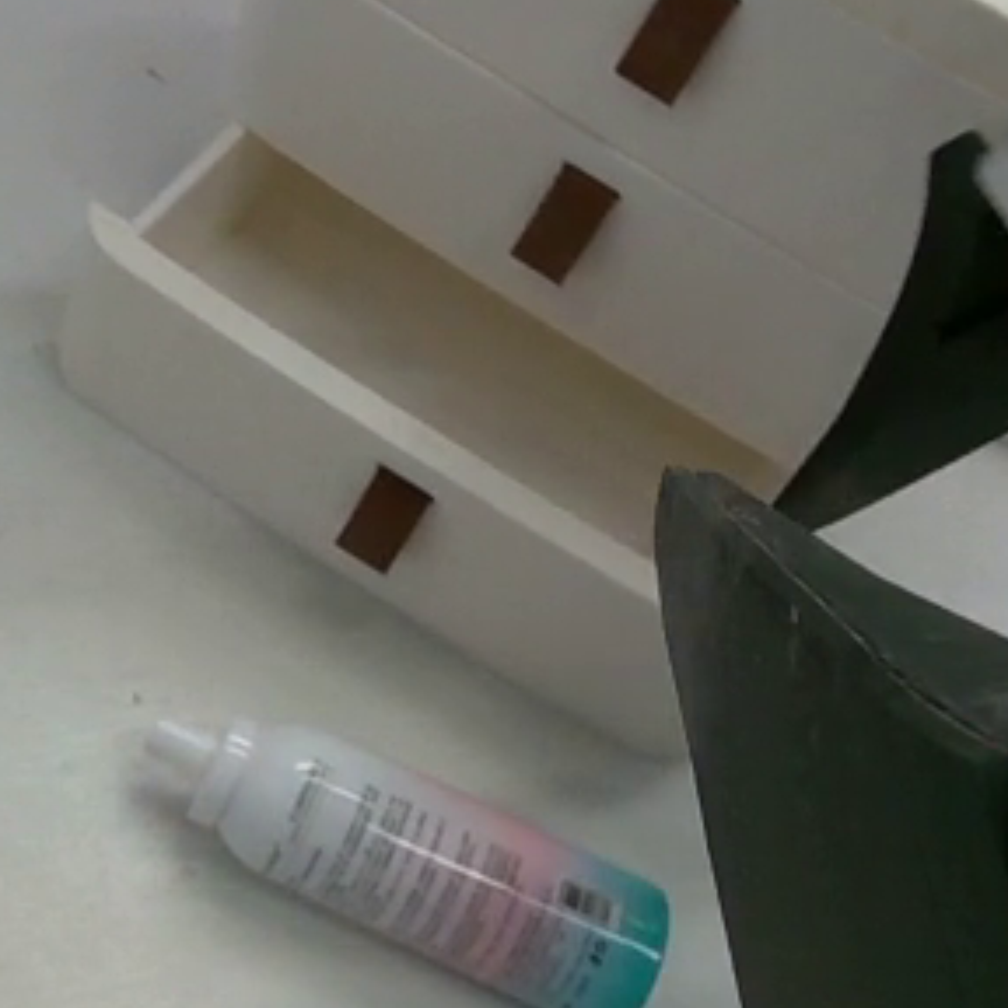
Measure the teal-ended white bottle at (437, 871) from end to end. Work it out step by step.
Actual size: about 15.5 cm
Endpoints: (153, 735), (655, 975)
Size in pixels = sqrt((655 - 153)^2 + (975 - 735)^2) = 556 px
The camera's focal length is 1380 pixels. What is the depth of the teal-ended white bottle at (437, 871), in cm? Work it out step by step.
Distance from the camera = focal length * actual size / size in pixels = 1380 * 15.5 / 556 = 38.5 cm
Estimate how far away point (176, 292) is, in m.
0.43
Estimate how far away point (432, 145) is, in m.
0.46
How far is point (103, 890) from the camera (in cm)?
38.8
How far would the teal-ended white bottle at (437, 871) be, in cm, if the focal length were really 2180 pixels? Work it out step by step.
Distance from the camera = focal length * actual size / size in pixels = 2180 * 15.5 / 556 = 60.8 cm
